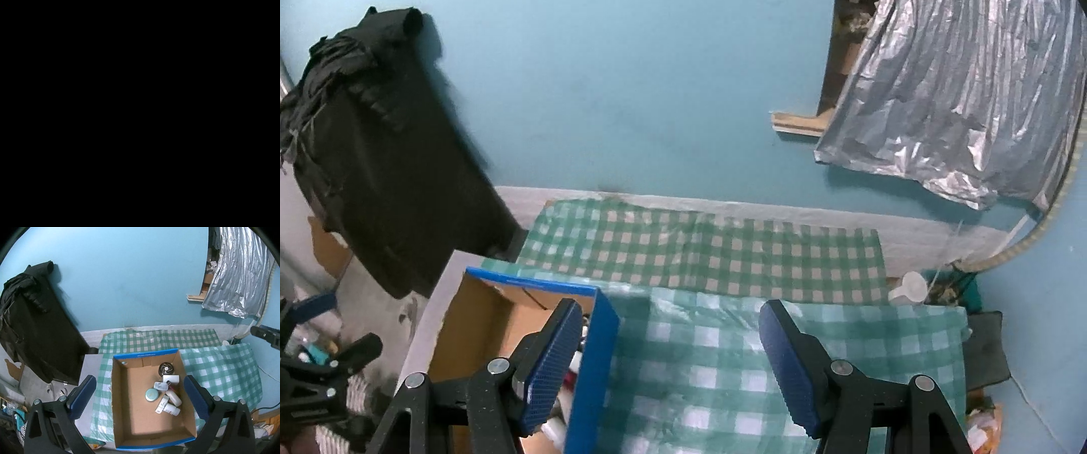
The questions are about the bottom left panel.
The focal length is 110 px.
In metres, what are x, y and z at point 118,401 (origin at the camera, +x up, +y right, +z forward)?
(-0.194, -0.072, 0.321)

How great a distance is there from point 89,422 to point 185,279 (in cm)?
94.6

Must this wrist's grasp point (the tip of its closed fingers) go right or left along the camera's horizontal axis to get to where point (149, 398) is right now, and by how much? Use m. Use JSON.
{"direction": "right", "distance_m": 0.032}

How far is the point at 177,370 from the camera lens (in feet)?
1.237

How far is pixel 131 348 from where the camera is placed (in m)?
0.916

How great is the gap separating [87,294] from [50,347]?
47.8cm

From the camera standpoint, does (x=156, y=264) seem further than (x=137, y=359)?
Yes

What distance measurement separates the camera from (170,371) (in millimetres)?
391

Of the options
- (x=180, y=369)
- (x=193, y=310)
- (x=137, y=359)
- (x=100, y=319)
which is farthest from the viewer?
(x=100, y=319)

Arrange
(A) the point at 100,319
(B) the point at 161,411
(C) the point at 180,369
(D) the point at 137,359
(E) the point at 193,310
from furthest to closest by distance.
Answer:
1. (A) the point at 100,319
2. (E) the point at 193,310
3. (D) the point at 137,359
4. (C) the point at 180,369
5. (B) the point at 161,411

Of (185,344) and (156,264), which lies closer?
(156,264)

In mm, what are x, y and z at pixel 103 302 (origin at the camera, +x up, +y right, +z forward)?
(321, -269, 734)

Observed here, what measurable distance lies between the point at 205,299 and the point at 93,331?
3.350 ft

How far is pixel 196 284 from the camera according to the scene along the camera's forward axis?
1.961ft

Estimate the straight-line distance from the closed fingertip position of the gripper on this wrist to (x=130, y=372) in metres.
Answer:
0.313

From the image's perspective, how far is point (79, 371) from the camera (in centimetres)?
95.0

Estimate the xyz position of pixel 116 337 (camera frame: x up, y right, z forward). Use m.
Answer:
(0.069, -0.210, 0.978)

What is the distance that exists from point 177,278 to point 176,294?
13.5 cm

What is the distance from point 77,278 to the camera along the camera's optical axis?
0.543 m

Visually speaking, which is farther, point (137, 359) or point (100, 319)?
point (100, 319)

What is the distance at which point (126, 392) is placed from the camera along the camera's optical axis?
382 millimetres

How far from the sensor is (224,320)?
33.40 inches

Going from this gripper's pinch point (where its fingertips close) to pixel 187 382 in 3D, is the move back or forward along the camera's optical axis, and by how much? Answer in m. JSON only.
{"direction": "back", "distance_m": 0.033}

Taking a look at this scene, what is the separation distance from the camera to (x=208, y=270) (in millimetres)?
549

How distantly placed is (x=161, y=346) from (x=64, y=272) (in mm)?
950

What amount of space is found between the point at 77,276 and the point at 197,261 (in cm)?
79.3

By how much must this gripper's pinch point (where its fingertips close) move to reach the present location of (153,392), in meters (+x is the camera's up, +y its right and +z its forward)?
(-0.119, 0.044, 0.188)
